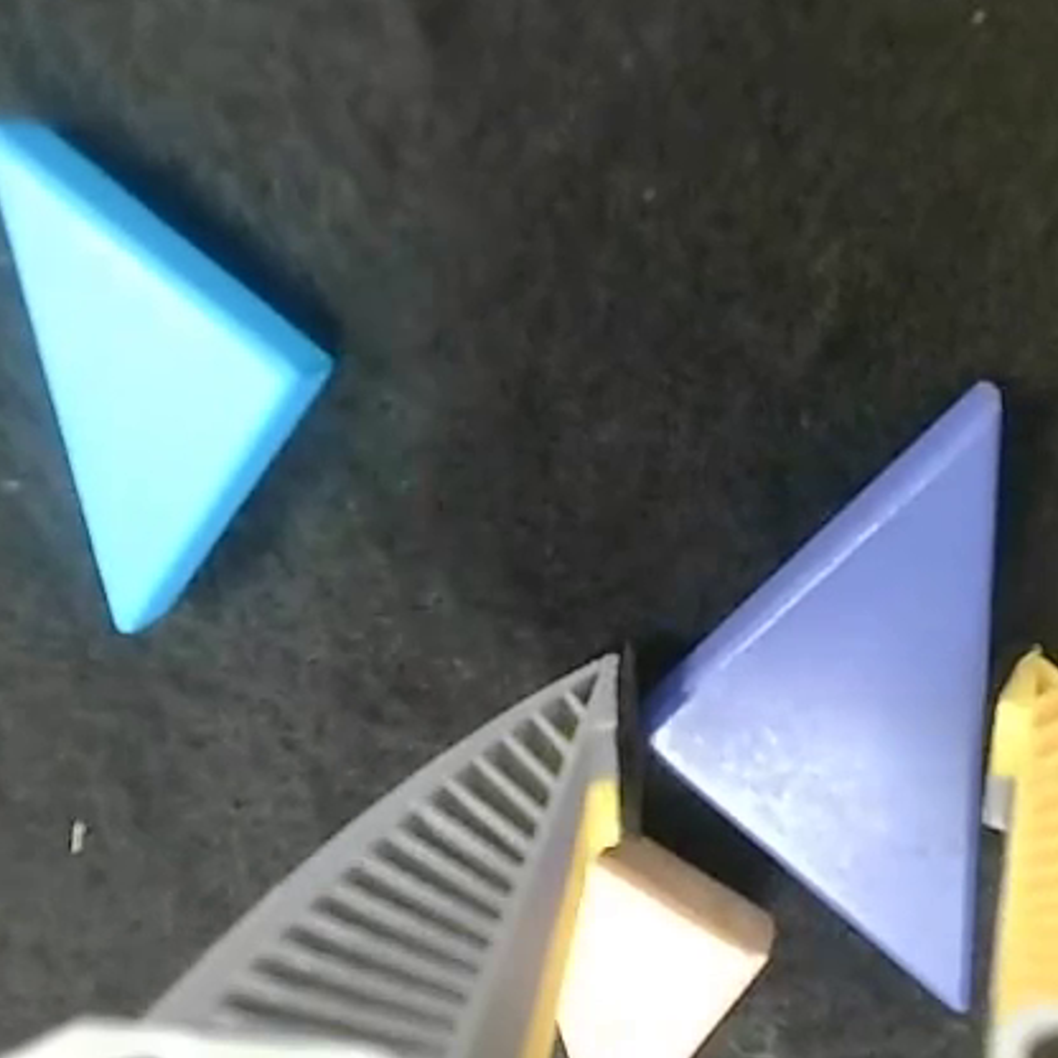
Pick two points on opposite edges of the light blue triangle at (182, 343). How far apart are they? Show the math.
Physical size ≈ 2.1 cm
Endpoints: (47, 380), (285, 315)
Size in pixels = √((285 - 47)² + (380 - 315)²) = 247 px
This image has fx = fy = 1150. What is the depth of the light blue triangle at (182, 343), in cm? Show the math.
Distance from the camera = focal length × physical size / size in pixels = 1150 × 2.1 / 247 = 9.8 cm
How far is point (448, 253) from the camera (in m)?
0.104
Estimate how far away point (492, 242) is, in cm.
10.3
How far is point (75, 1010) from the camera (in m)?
0.138
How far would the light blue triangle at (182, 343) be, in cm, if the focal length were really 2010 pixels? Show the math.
Distance from the camera = focal length × physical size / size in pixels = 2010 × 2.1 / 247 = 17.1 cm
